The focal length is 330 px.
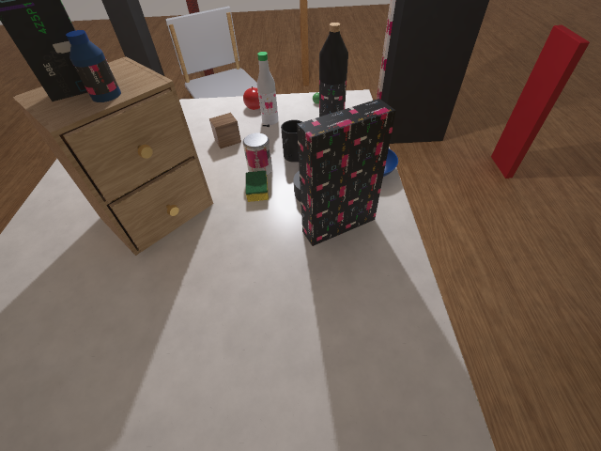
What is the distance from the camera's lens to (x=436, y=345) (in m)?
0.64

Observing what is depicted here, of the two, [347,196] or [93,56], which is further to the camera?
[347,196]

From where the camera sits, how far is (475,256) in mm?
1801

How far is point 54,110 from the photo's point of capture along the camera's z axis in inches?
23.76

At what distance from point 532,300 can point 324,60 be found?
1507mm

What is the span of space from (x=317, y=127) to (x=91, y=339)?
619mm

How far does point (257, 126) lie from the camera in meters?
1.18

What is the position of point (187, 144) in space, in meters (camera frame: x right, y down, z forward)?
(-0.257, -0.184, 0.750)

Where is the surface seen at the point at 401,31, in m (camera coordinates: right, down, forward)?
(0.590, -1.133, 1.931)

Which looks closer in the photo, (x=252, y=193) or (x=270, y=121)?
(x=252, y=193)

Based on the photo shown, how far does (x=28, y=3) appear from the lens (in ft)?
1.73

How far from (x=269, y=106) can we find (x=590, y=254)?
1877 millimetres

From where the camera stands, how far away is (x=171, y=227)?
83.8 cm

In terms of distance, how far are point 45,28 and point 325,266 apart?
0.68 meters

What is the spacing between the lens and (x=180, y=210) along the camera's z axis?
83.3 centimetres

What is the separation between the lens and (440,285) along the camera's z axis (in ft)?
5.56

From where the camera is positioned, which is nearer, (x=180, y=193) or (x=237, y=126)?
(x=180, y=193)
